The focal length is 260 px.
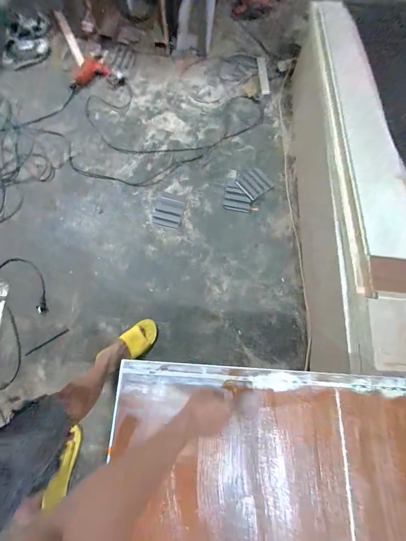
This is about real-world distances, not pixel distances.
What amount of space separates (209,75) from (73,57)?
81.7 cm

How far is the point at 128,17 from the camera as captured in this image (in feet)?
4.80

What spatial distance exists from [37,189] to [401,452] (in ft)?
5.52

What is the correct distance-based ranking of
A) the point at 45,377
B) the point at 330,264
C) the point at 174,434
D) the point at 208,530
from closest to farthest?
the point at 174,434 < the point at 208,530 < the point at 45,377 < the point at 330,264

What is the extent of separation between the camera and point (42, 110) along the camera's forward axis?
4.847 feet

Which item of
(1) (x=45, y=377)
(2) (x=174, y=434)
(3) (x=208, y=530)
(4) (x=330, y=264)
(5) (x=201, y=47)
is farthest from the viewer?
(5) (x=201, y=47)

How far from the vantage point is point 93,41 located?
60.28 inches

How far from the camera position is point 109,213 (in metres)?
1.28

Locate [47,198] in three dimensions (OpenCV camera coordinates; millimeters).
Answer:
(-774, -355, 1286)

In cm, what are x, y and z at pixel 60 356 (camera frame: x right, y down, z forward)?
(-59.3, 36.0, 107.8)

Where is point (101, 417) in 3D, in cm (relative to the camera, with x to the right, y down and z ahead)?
(-39.9, 57.9, 102.0)

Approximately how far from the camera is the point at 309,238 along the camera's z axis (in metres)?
1.31

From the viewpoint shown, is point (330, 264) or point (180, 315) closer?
point (180, 315)

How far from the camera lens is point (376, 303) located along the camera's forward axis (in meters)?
0.81

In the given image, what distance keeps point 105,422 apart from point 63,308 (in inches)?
20.14

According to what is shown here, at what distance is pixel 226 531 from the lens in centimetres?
57.9

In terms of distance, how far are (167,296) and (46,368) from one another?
567mm

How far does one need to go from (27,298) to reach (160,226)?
677 mm

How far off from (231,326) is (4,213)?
120.6 cm

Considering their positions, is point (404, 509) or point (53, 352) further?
point (53, 352)

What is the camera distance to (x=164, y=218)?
1.26m

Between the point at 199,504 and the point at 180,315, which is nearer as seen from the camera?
the point at 199,504

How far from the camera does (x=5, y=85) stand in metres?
1.50
